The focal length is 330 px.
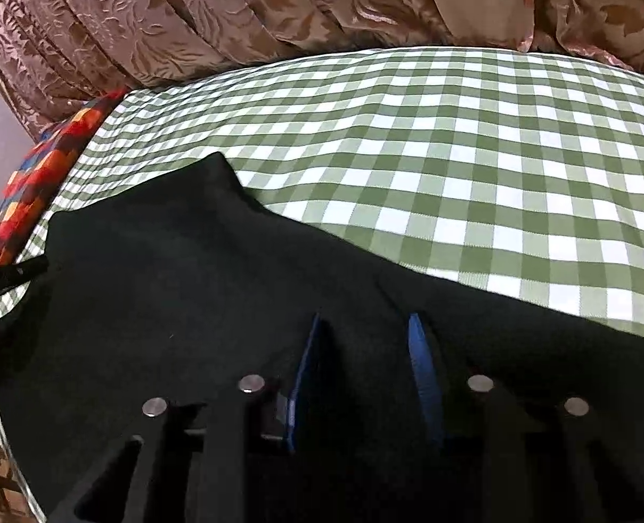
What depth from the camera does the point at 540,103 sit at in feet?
0.564

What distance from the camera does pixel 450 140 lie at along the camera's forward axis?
0.177 metres

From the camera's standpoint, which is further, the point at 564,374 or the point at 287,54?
the point at 287,54

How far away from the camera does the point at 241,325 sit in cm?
13.1

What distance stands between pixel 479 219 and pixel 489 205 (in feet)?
0.038

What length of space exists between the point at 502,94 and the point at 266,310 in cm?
21.3

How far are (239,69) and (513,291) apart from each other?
0.427 meters

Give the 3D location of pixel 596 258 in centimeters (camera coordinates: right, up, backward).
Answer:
(12.7, -0.1, -11.3)

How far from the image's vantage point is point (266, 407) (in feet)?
0.240

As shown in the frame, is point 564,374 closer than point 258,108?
Yes

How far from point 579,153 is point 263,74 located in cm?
31.7

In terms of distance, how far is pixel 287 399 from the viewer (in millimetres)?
75

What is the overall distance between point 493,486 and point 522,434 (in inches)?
0.66

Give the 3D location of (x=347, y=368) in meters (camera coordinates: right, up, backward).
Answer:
(0.008, -0.038, -0.112)

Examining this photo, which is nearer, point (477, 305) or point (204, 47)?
point (477, 305)

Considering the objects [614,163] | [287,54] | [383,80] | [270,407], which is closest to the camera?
[270,407]

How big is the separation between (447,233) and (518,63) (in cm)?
19.4

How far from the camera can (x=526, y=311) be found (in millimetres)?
105

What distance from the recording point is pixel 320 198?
0.600ft

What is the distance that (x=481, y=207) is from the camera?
148mm

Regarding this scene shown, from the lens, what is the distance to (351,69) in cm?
26.4

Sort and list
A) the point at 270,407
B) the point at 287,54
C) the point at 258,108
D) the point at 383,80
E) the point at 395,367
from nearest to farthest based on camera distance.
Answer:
the point at 270,407
the point at 395,367
the point at 383,80
the point at 258,108
the point at 287,54

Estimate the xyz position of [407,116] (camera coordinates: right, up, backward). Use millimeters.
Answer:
(56, 97, -199)
